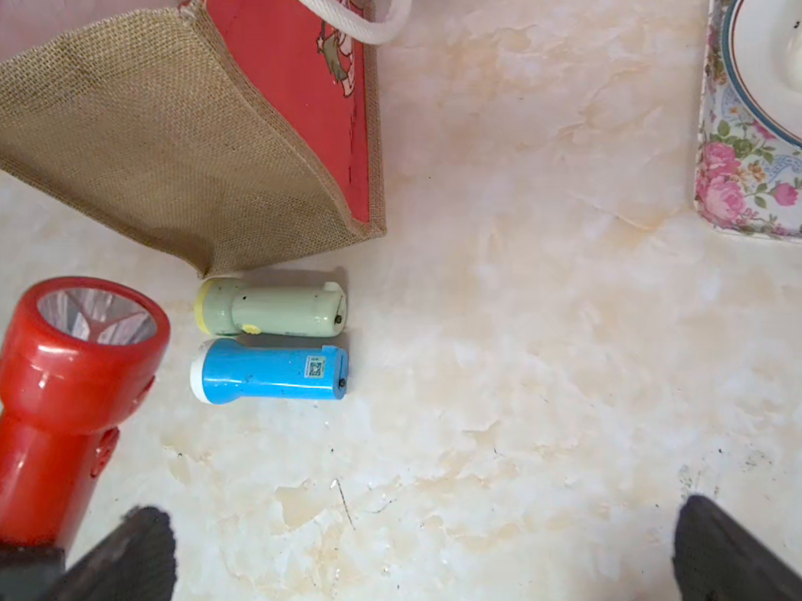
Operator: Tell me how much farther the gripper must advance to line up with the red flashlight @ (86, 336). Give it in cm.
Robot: Approx. 7.0 cm.
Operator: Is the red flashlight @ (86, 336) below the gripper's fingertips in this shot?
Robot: No.
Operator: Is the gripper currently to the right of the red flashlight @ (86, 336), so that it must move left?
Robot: Yes.
